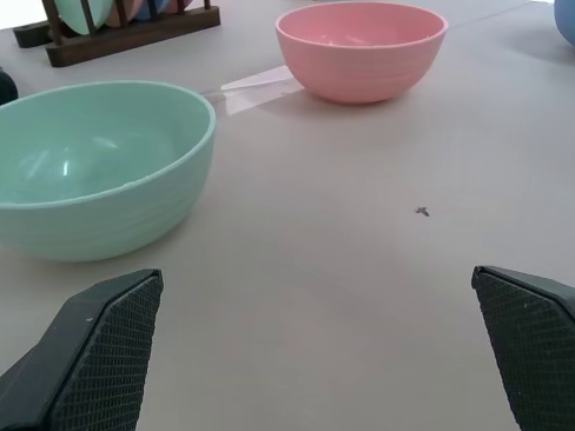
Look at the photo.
The surface at (383, 335) from the surface at (101, 405), distance?
(1) 3.1 in
(2) 5.7 in
Answer: 2
Depth to the surface at (334, 425), please.
(1) 0.8 in
(2) 3.2 in
(3) 6.3 in
(4) 1.6 in
Answer: 3
Can you see whether the surface at (341, 238) or the surface at (383, 335) is farther from the camera?
(1) the surface at (341, 238)
(2) the surface at (383, 335)
Answer: 1
what's the real distance the surface at (363, 33) to the surface at (341, 238)
(1) 2.7 in
(2) 5.5 in
(3) 1.3 in
(4) 11.1 in
Answer: 4
Compare the depth of the surface at (101, 405) and the surface at (363, 33); which is closer to the camera?
(1) the surface at (363, 33)
(2) the surface at (101, 405)
Answer: 2
How far are the surface at (334, 425) and the surface at (311, 164) from each other?
(1) 2.0 in
(2) 7.4 in
(3) 1.0 in
(4) 3.9 in
Answer: 2
From this vantage point, how far off is the surface at (311, 164)?
(1) 21.6 in
(2) 12.4 in
Answer: 2
is the surface at (120, 125) closer than 7 in to the camera
(1) Yes
(2) No
Answer: 2
